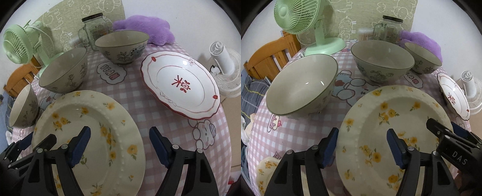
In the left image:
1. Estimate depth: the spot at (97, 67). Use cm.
23.2cm or so.
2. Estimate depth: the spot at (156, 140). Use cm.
8.2cm or so.
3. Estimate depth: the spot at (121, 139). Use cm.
10.0cm or so.
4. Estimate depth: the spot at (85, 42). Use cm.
26.5cm or so.
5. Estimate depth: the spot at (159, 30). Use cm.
21.5cm or so.
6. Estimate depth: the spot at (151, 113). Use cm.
14.2cm or so.
